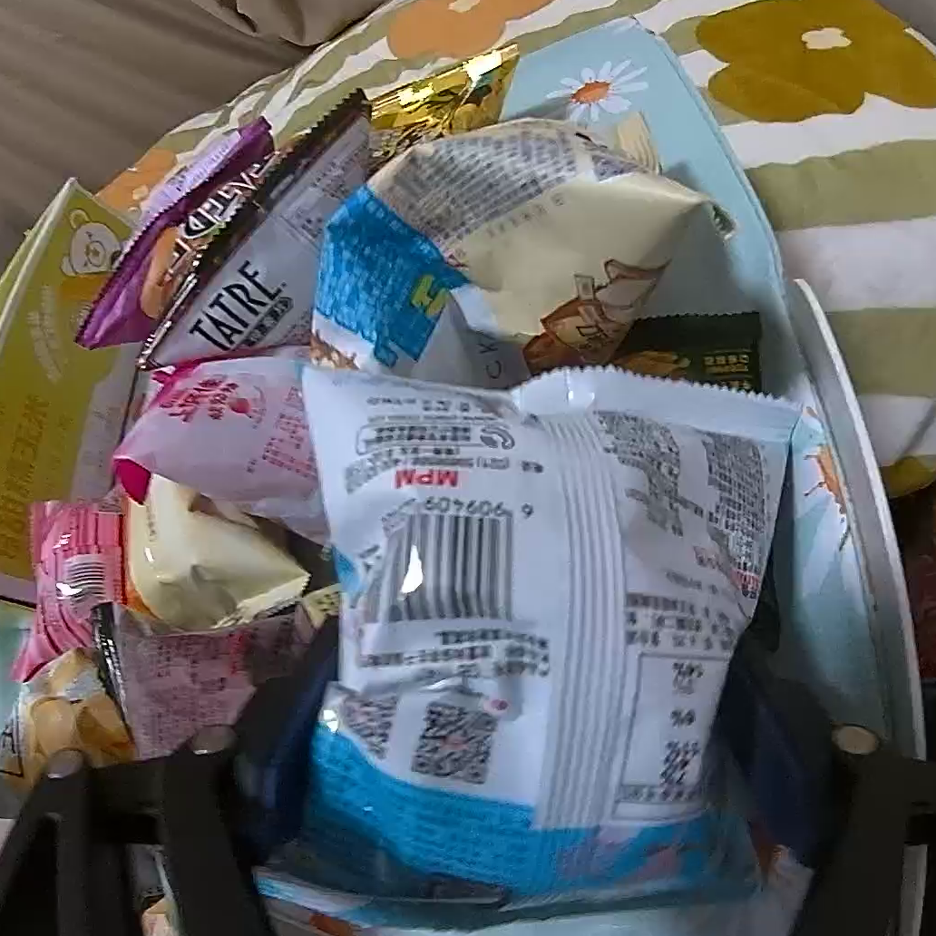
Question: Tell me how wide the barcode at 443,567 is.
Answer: 20 millimetres.

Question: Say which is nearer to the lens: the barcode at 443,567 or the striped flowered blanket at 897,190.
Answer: The barcode.

